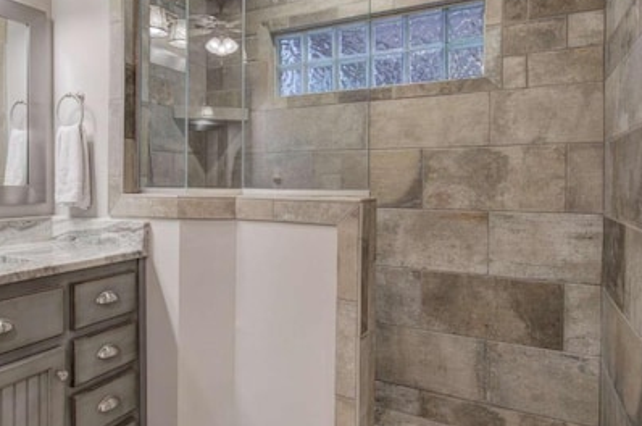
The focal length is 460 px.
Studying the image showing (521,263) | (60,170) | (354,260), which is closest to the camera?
(354,260)

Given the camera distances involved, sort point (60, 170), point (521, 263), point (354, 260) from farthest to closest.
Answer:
1. point (521, 263)
2. point (60, 170)
3. point (354, 260)

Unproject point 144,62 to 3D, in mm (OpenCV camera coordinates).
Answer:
(-854, -727, 2084)

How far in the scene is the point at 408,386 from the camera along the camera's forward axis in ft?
8.96

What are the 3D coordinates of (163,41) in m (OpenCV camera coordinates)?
(-0.81, -0.88, 2.22)

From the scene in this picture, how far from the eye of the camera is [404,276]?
2.73 m

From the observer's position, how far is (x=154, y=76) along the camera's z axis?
215cm

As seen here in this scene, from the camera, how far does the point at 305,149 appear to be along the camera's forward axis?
2.40 meters

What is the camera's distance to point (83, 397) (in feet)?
5.22

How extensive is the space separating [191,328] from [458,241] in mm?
1518

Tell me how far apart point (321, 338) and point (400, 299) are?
1.16m

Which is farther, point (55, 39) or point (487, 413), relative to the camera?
point (487, 413)

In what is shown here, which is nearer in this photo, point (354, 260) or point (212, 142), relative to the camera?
point (354, 260)

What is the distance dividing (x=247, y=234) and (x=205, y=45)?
50.6 inches

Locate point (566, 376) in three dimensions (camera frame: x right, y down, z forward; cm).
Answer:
(117, 79, 243)

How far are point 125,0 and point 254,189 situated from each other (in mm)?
1051

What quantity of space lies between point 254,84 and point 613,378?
212 cm

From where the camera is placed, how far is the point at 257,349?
70.1 inches

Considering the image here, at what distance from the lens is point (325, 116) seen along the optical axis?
2474 millimetres

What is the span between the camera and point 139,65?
2.05m

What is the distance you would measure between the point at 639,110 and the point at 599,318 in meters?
1.18

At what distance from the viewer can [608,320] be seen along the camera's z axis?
84.9 inches
